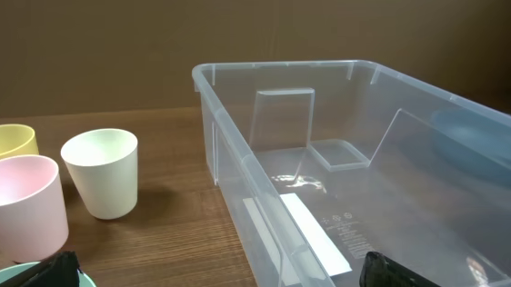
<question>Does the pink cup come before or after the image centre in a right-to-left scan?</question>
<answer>After</answer>
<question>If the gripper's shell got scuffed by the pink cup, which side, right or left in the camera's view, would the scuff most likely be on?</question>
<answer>Left</answer>
